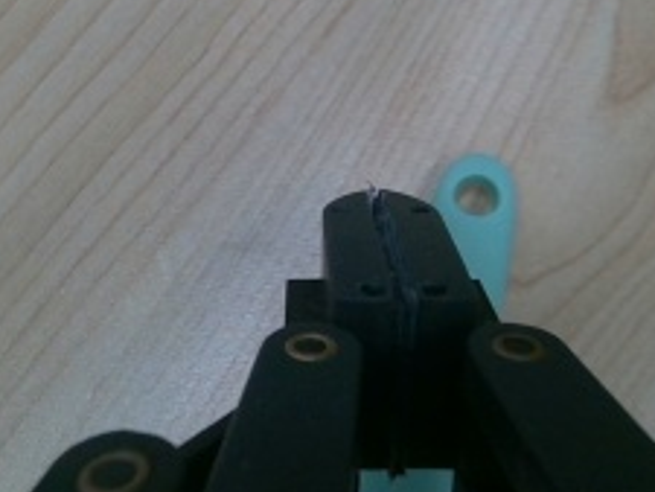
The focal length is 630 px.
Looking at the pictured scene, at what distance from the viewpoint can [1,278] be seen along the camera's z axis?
0.124m

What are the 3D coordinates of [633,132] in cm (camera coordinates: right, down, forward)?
(5.8, -2.2, 12.0)

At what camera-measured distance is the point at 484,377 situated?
0.223 feet

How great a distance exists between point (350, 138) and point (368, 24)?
25 millimetres

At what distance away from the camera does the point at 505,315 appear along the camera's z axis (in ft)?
0.377

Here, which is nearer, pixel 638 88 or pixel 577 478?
pixel 577 478

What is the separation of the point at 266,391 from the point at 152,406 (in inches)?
2.32

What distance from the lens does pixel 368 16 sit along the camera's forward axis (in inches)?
5.10

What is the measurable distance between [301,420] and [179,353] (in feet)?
0.204

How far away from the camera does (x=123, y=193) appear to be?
0.412ft

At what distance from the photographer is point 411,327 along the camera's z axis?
0.078 m

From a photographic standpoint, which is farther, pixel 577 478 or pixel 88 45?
pixel 88 45

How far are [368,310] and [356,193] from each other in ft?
0.148

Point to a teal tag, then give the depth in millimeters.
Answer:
(478, 222), 117 millimeters

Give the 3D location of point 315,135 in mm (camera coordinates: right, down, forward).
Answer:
(-2, -22, 125)

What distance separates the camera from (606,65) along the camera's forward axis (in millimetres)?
123

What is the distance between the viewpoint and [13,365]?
0.120 metres
